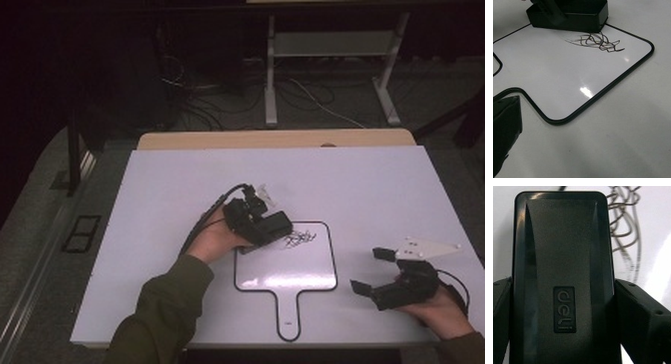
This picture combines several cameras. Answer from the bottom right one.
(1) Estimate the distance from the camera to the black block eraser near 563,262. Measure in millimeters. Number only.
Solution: 84
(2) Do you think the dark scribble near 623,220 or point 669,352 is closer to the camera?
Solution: point 669,352
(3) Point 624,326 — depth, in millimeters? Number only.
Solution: 81
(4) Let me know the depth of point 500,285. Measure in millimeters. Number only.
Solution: 81
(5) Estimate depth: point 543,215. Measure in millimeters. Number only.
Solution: 87
